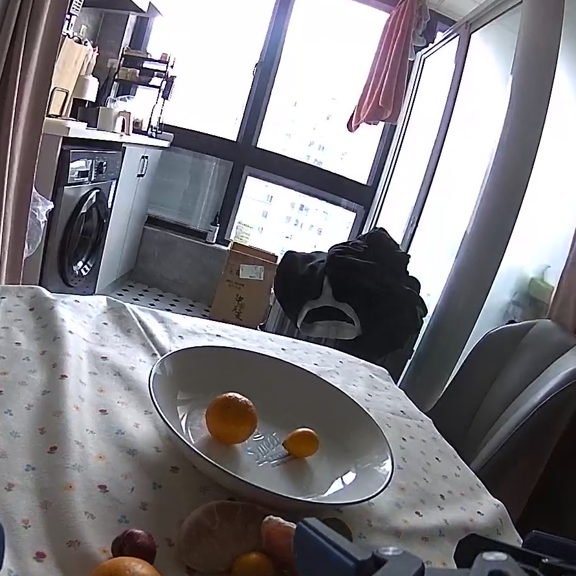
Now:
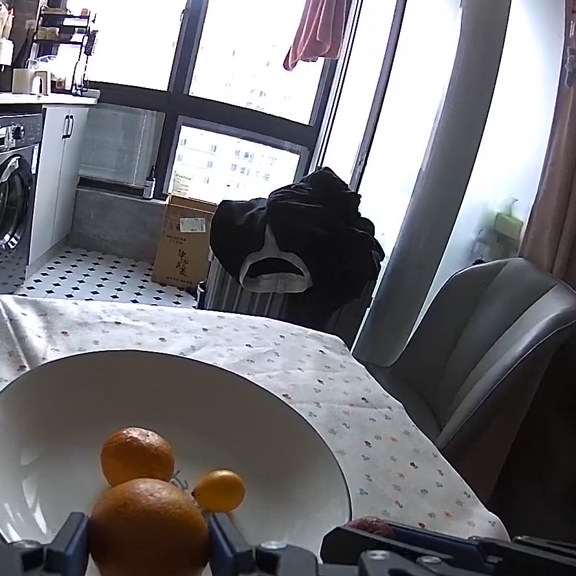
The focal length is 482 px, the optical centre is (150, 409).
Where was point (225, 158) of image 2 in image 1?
[281, 209]
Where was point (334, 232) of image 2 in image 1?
[384, 287]
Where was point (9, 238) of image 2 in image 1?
[82, 265]
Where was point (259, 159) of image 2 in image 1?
[314, 213]
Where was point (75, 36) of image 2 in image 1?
[154, 79]
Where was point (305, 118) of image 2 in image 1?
[363, 178]
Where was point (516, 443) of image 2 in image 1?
[535, 491]
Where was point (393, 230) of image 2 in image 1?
[437, 290]
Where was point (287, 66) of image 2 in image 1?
[350, 128]
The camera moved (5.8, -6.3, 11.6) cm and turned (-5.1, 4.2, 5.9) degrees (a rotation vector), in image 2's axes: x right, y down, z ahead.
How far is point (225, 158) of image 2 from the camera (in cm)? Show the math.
Same point in image 1: (281, 209)
Lens distortion: too large to triangulate
Depth by eye ≈ 246.4 cm
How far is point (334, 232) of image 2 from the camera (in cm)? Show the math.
Same point in image 1: (384, 287)
Lens distortion: too large to triangulate
Depth by eye ≈ 104.7 cm
